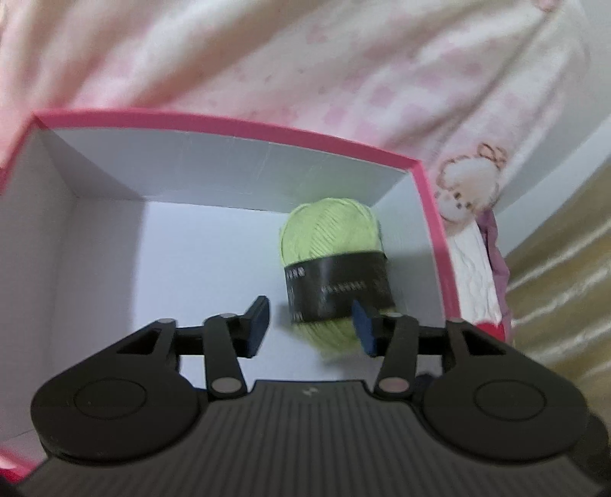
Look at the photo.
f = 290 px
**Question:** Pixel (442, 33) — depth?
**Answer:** It's roughly 147 mm from the lens.

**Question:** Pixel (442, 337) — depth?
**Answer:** It's roughly 93 mm from the lens.

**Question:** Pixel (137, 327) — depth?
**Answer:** It's roughly 180 mm from the lens.

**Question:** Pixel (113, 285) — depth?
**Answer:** It's roughly 184 mm from the lens.

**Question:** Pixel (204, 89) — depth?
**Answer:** It's roughly 163 mm from the lens.

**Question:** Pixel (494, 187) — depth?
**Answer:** It's roughly 257 mm from the lens.

